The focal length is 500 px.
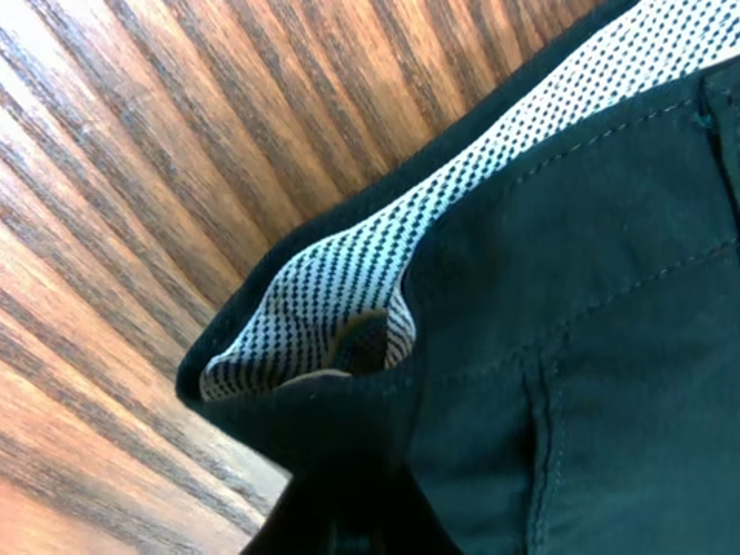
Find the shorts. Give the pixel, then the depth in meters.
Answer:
(605, 309), 0.109 meters

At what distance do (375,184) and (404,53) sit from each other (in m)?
0.020

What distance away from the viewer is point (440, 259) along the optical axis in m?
0.093

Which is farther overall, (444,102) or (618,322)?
(618,322)

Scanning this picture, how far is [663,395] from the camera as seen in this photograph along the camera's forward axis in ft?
0.407

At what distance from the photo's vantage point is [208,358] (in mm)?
86

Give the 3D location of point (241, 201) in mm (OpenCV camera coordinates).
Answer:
(-21, -12, 80)

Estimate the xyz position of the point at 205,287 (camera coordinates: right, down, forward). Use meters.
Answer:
(-0.028, 0.002, 0.086)

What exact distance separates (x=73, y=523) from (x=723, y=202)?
0.502 feet

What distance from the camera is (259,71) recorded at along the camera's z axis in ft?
0.234

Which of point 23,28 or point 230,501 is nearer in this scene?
point 23,28

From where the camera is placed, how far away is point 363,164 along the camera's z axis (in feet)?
0.268

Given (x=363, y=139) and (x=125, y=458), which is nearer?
(x=363, y=139)

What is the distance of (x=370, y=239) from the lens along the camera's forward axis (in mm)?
85

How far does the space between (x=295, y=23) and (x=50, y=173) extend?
4.1cm

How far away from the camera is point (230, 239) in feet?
0.271

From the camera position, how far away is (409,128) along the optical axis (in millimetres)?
81
